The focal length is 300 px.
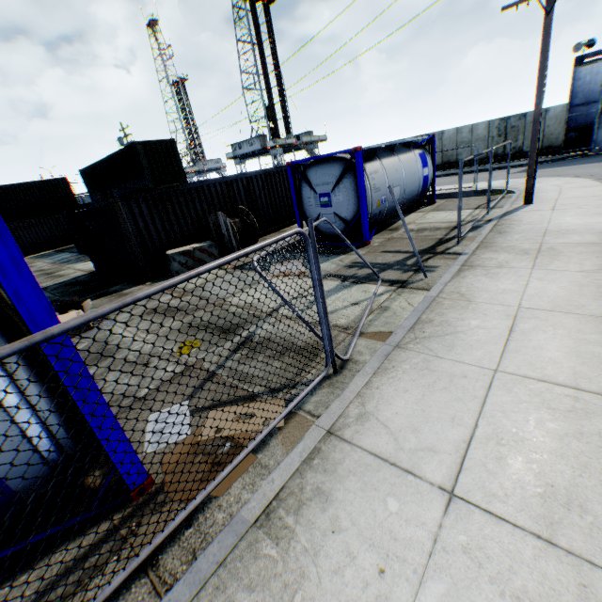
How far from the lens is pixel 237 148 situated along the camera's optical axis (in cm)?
4856

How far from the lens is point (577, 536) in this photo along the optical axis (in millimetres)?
2193

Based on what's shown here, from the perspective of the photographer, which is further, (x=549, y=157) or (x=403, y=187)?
(x=549, y=157)

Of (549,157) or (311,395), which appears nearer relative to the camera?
(311,395)

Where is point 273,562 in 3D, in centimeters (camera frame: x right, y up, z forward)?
(-22, -208, 239)

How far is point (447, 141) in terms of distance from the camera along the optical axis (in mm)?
27312

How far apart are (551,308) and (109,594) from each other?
640 cm

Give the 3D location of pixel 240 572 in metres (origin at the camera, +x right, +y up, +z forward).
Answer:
(-0.48, -2.14, 2.37)

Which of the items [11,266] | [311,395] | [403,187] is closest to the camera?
[11,266]

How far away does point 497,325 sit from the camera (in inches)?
185

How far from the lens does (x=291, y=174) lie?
10867 millimetres

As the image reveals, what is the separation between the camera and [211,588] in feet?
7.59

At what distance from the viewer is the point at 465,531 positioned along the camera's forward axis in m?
2.34

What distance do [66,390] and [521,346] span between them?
5373mm

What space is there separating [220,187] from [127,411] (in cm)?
1056

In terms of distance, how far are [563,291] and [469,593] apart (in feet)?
17.0

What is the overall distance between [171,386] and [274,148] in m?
47.5

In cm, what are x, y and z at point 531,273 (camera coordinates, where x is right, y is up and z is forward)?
(468, 56, 610)

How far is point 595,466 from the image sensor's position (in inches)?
102

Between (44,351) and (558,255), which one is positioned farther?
(558,255)

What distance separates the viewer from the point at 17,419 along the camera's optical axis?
2336 mm

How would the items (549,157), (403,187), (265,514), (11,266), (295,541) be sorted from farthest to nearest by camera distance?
(549,157) → (403,187) → (265,514) → (295,541) → (11,266)

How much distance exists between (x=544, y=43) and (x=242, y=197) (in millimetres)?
11499
